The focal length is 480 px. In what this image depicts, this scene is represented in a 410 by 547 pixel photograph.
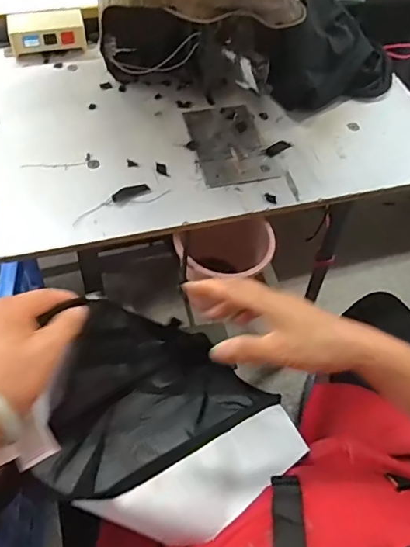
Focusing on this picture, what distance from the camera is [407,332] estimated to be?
755 mm

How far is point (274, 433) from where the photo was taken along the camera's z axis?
54.0cm

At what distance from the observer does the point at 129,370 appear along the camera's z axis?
52.0 centimetres

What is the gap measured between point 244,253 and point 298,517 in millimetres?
805

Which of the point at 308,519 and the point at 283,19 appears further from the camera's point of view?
the point at 283,19

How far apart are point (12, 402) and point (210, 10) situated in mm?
383

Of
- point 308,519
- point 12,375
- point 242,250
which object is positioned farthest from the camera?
point 242,250

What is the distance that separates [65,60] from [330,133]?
40.4 centimetres

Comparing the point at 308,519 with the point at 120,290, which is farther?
the point at 120,290

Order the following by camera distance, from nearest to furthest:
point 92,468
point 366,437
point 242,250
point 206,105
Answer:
point 92,468
point 366,437
point 206,105
point 242,250

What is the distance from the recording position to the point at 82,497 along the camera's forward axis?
42.9cm

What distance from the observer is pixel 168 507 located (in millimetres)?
451

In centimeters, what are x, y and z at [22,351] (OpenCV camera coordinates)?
(-13.6, 5.7, 35.8)

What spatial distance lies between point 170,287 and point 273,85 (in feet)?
1.982

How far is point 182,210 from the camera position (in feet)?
1.809

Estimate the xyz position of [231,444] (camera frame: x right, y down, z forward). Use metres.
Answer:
(0.026, 0.168, 0.505)

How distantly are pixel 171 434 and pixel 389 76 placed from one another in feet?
1.872

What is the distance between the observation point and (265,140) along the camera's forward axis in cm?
61.7

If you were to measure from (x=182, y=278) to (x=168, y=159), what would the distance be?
525mm

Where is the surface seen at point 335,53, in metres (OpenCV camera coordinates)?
(0.178, -0.300, 0.621)

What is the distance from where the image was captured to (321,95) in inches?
24.94

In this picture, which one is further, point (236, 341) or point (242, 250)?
point (242, 250)

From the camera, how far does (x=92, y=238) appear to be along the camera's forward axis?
523 mm
